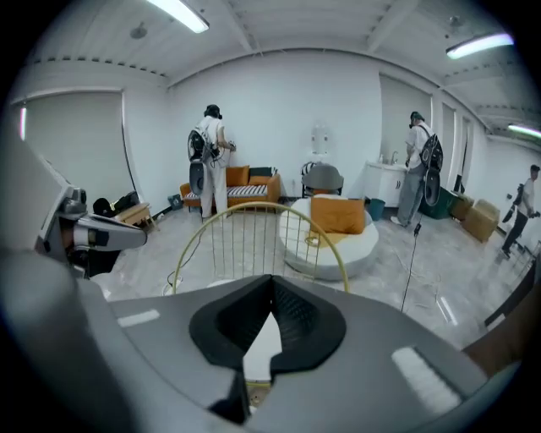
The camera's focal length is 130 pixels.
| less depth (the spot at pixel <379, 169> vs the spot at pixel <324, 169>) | the spot at pixel <324, 169> |
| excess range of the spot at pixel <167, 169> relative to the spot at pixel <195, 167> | 74 cm |
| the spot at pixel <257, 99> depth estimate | 169 cm |
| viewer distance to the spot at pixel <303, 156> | 200 cm |
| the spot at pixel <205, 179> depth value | 153 cm |
